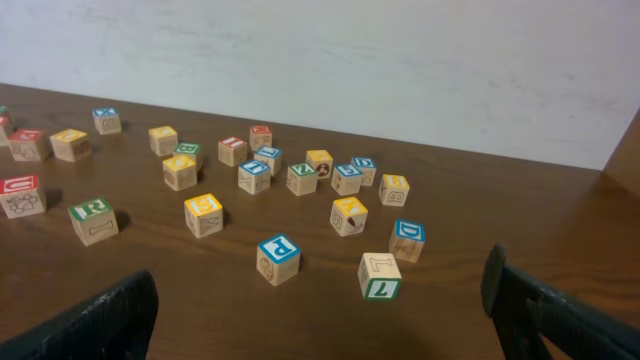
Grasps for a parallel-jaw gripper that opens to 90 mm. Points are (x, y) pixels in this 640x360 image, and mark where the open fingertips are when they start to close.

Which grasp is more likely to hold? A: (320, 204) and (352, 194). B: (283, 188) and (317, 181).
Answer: B

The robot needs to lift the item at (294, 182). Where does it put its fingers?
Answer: [[281, 175], [324, 189]]

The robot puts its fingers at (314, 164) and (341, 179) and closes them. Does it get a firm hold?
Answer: No

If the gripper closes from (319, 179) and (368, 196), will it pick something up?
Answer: Yes

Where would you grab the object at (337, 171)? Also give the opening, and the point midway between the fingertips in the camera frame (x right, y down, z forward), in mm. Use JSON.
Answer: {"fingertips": [[331, 190], [379, 177]], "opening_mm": 87, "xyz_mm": [56, 7, 457]}

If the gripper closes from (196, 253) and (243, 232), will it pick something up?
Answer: No

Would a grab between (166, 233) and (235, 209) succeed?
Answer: Yes

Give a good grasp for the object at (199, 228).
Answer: [[180, 230], [226, 214]]

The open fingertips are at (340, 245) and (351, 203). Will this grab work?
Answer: Yes

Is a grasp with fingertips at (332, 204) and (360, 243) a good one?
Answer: Yes

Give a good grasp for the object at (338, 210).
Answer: [[319, 221], [372, 223]]

